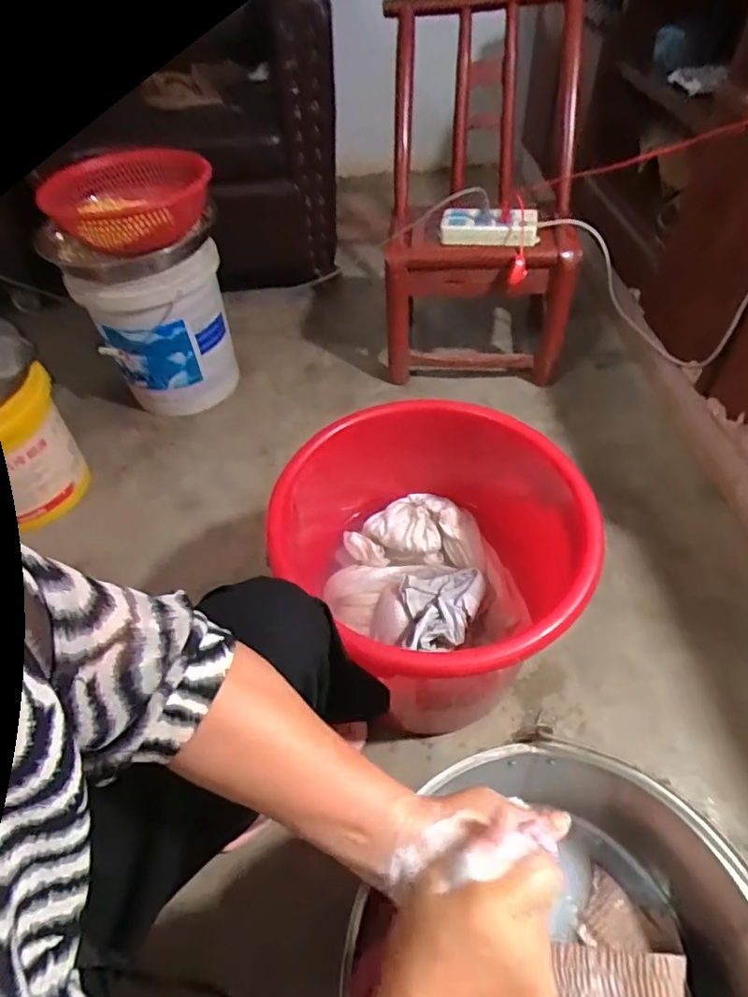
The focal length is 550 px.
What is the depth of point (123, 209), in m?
0.894
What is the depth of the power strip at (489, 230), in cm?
107.7
